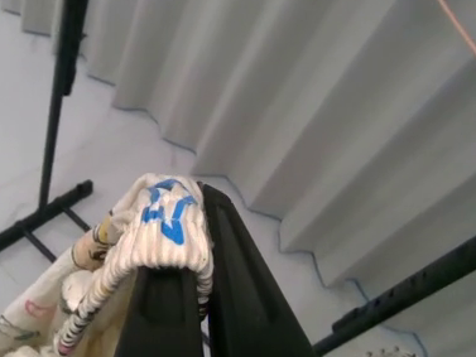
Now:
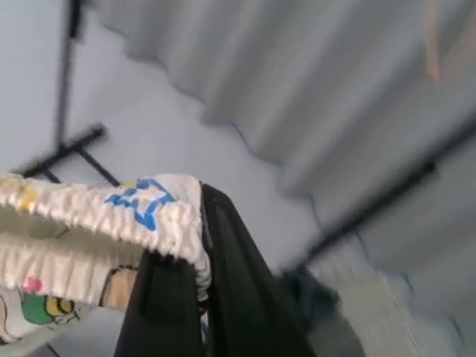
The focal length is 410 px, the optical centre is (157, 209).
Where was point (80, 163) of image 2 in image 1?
[67, 224]
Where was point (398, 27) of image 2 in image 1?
[402, 81]
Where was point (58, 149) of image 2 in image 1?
[44, 211]
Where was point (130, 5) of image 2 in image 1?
[117, 57]
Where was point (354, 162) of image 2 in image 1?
[359, 217]
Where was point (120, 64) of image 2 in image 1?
[107, 117]
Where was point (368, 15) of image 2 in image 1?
[370, 69]
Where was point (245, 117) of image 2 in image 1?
[240, 170]
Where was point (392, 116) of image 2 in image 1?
[399, 171]
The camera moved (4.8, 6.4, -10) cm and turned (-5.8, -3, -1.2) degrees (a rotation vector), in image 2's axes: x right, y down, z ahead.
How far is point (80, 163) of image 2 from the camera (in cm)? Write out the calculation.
Match in image 1: (67, 224)
Lens distortion: small
Corrected for the turn = (67, 224) rotated by (5.8, 3, 1.2) degrees = (89, 181)
Disparity in y = 181 − 163 = 18 px
Pixels from centre = 181 − 209 = -28 px
Depth = (focal length × move down − pixels from centre × move ahead) / disparity = (410 × 6.4 − (-28) × (-10)) / 18 = (2624 − 280) / 18 = 2344 / 18 = 130.2 cm
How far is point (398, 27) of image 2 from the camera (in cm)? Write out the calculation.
Match in image 1: (402, 81)
Lens distortion: small
Corrected for the turn = (402, 81) rotated by (5.8, 3, 1.2) degrees = (446, 34)
Disparity in x = 446 − 398 = 48 px
Pixels from centre = 446 − 157 = 289 px
Depth = (focal length × move right − pixels from centre × move ahead) / disparity = (410 × 4.8 − 289 × (-10)) / 48 = (1968 − (-2890)) / 48 = 4858 / 48 = 101.2 cm
